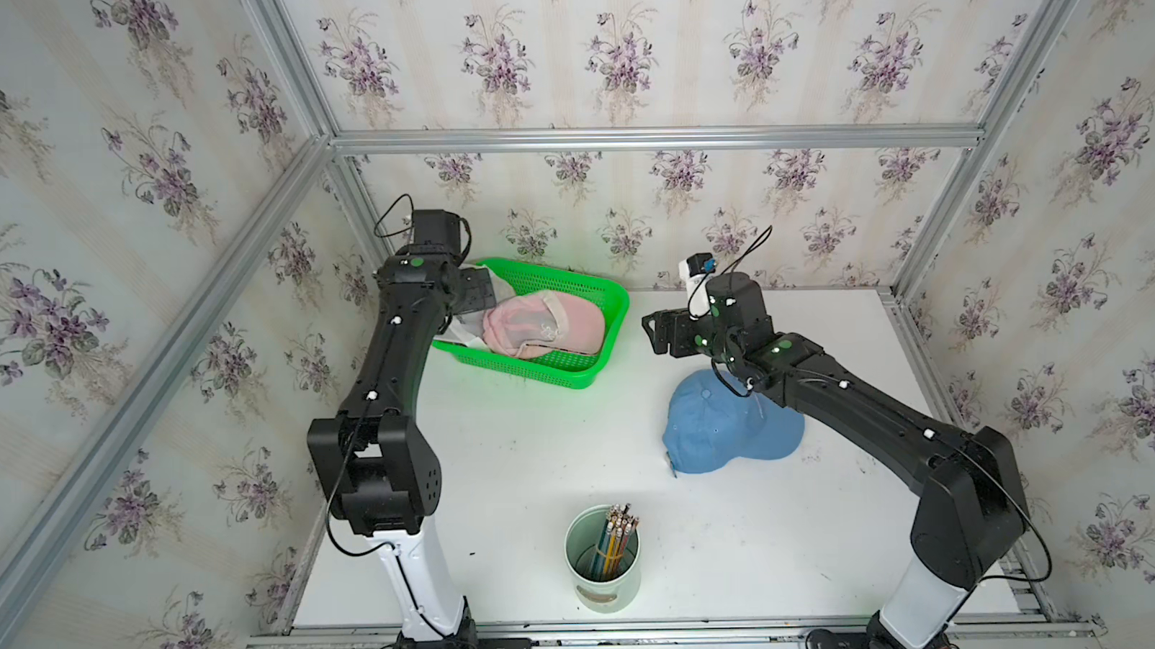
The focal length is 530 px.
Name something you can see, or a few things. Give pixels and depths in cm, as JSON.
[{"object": "green pencil cup", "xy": [617, 594], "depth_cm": 78.7}, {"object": "coloured pencils bundle", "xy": [621, 522], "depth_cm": 69.9}]
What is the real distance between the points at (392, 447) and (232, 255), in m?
0.463
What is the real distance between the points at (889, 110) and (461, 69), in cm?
76.4
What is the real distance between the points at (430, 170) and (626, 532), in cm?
78.4
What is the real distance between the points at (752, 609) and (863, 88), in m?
0.895
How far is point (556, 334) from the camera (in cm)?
112.9
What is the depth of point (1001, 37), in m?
0.868
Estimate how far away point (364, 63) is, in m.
0.877
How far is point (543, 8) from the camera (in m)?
0.831
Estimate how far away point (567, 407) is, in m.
1.018
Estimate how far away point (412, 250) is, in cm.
68.2
